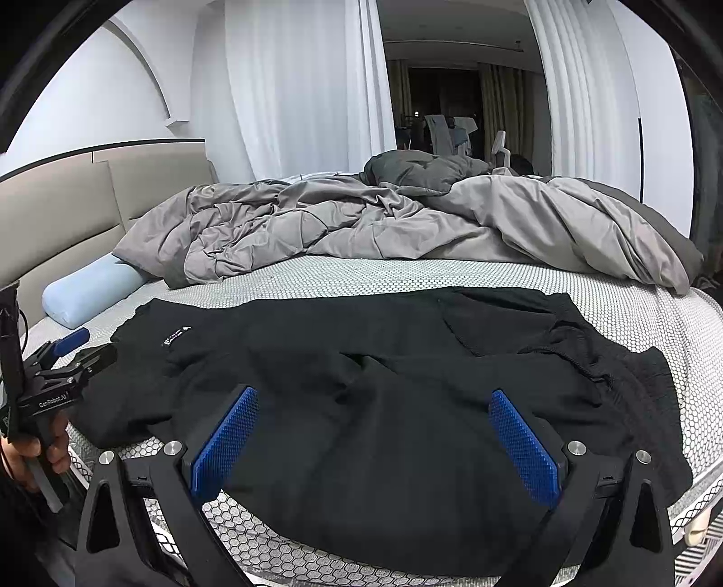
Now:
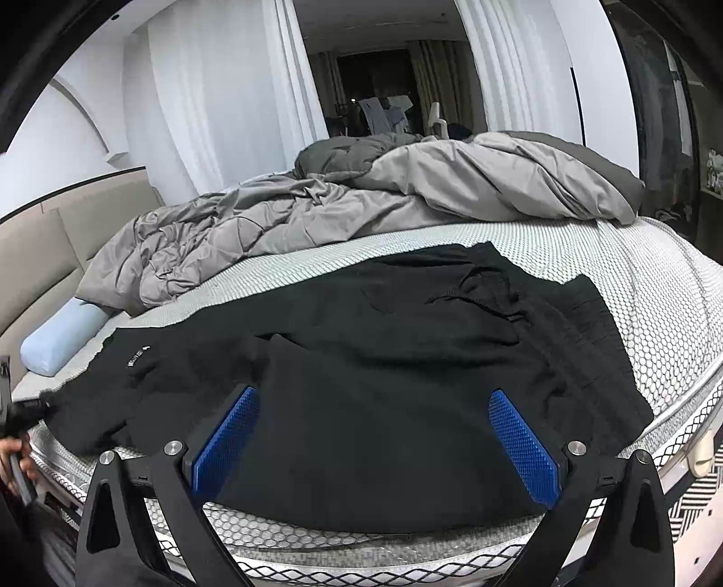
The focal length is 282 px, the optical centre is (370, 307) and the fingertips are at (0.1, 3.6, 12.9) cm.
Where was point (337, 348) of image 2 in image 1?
[438, 385]
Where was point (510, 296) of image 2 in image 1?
[591, 356]
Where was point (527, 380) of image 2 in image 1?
[614, 443]
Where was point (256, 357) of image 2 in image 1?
[349, 381]
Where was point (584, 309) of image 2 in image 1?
[656, 382]
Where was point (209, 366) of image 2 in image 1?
[271, 375]
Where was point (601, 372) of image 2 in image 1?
[664, 441]
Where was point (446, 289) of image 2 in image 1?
[533, 337]
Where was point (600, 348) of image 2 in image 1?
[664, 420]
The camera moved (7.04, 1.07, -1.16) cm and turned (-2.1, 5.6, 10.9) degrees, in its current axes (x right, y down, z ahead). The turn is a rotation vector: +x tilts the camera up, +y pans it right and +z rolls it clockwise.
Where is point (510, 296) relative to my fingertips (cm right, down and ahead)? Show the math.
Match in image 1: (591, 356)
Lens distortion: too large to triangulate
Depth by eye ~ 25.2 cm
Right of the camera ~ 13.7 cm
Down from the camera ~ -1.1 cm
From the fingertips = (right, down, depth) - fingertips = (13.7, -1.1, 25.2) - (0.1, 3.6, 12.9) = (13.6, -4.7, 12.3) cm
Between the fingers? no
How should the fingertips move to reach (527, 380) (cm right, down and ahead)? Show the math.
Match in image 1: (614, 443)
Lens distortion: too large to triangulate
Depth by eye ~ 14.9 cm
Right of the camera ~ 9.6 cm
Down from the camera ~ 4.5 cm
From the fingertips = (right, down, depth) - fingertips = (9.6, 4.5, 14.9) - (0.1, 3.6, 12.9) = (9.5, 0.9, 2.0) cm
Between the fingers? no
